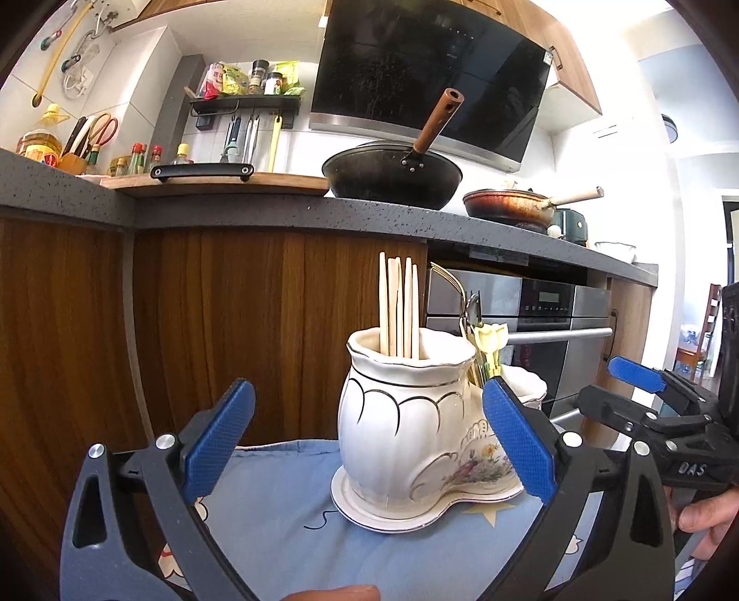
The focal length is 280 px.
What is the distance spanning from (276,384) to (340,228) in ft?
0.807

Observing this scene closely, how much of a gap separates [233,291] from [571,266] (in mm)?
744

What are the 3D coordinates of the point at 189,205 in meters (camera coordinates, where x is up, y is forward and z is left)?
(0.133, 0.315, 0.239)

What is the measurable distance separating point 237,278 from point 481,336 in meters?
0.318

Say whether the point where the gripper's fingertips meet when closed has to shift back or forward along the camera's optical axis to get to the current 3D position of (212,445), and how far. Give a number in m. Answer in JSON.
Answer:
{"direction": "back", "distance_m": 0.059}

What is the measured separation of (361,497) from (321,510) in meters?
0.040

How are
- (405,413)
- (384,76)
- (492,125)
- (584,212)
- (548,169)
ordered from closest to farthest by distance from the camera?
(405,413)
(384,76)
(492,125)
(584,212)
(548,169)

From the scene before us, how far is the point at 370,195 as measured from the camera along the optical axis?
611mm

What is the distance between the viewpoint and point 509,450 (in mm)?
82

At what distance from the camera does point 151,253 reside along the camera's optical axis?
0.330 m

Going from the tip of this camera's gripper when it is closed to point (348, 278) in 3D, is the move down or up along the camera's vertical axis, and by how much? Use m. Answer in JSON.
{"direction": "up", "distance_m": 0.070}

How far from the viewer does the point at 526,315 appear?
1.623 ft

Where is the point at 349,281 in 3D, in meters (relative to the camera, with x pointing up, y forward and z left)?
(0.031, 0.407, 0.024)

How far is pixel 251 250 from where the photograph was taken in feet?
1.211

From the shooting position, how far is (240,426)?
0.093 meters

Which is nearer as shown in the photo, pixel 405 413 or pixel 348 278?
pixel 405 413

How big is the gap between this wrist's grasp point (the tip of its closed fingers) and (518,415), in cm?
7.2

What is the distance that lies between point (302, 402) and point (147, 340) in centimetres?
26.9

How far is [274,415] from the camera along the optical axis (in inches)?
16.02

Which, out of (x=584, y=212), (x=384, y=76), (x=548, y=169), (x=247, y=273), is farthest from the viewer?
(x=548, y=169)

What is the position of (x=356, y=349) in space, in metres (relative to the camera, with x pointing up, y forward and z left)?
(-0.027, 0.167, 0.006)

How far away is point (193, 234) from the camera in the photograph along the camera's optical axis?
34.4 cm

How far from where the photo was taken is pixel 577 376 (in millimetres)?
570

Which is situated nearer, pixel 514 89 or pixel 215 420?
pixel 215 420

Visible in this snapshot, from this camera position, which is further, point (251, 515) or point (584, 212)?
point (584, 212)

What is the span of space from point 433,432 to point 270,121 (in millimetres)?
1031

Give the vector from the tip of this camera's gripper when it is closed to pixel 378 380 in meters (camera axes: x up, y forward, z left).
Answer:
(-0.009, 0.028, -0.007)
